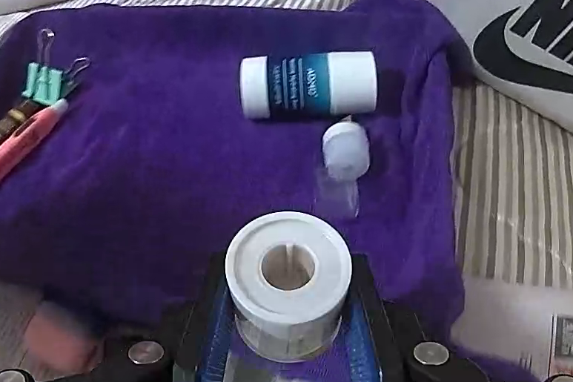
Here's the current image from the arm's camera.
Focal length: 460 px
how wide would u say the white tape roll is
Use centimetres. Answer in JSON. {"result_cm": 2.6}
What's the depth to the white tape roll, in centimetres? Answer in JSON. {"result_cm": 10.9}
